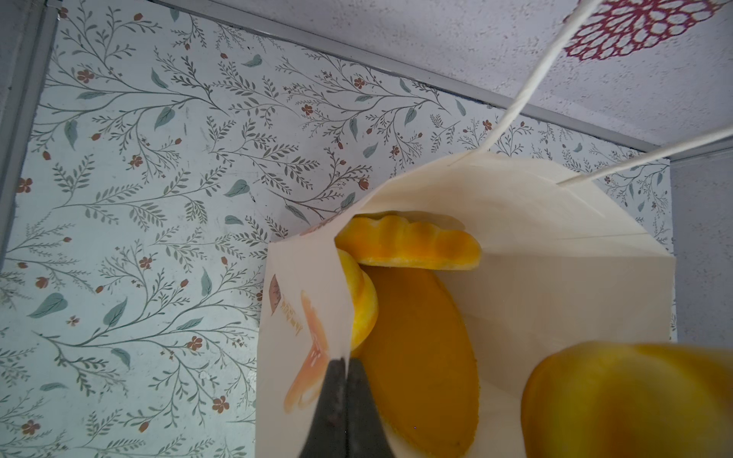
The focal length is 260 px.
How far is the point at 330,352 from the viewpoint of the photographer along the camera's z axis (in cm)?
8.8

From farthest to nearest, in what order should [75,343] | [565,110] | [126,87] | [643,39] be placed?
[565,110] → [643,39] → [126,87] → [75,343]

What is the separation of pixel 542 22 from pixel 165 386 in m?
0.658

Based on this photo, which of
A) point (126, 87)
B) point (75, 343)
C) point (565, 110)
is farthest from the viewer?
point (565, 110)

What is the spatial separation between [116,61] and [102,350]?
1.044 feet

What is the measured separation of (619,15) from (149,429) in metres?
0.758

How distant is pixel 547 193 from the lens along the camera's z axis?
0.441ft

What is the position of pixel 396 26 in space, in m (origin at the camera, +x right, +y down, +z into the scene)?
(0.075, -0.279, 0.382)

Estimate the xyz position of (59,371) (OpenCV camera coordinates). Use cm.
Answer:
(-30.8, 14.6, 27.4)

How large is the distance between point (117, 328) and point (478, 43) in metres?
0.608

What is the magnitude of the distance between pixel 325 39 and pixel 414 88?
0.154 meters

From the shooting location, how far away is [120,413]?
0.937 feet

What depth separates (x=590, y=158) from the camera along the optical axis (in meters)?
0.511

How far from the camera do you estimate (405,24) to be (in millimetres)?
377

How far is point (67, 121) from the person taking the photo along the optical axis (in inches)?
11.54

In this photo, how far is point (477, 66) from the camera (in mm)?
441

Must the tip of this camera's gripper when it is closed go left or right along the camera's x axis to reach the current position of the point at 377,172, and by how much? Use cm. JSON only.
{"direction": "right", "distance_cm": 4.7}

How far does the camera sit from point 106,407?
0.927 ft

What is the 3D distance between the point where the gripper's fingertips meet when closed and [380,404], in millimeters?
84

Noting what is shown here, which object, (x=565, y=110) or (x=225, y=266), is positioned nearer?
(x=225, y=266)

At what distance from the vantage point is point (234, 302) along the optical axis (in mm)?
324

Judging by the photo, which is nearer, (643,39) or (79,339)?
(79,339)

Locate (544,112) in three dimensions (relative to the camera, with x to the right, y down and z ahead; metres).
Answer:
(0.387, -0.209, 0.500)

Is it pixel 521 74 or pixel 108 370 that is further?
pixel 521 74

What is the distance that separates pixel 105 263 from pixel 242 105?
24.0 cm

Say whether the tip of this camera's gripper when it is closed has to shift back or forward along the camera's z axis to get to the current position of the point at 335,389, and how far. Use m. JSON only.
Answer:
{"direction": "back", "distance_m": 0.017}

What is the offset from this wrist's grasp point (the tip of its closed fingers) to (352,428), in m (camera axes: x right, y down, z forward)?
(0.002, -0.003, -0.029)
